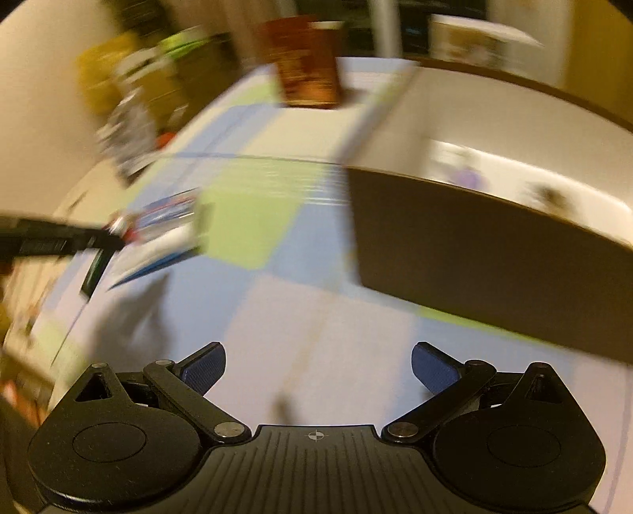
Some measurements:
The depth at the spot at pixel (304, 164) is 36.1 cm.
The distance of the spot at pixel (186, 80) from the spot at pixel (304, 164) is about 106.0 cm.
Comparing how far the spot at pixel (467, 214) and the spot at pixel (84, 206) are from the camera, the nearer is the spot at pixel (467, 214).
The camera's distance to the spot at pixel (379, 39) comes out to 124.9 cm.
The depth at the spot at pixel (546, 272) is 13.2 cm.
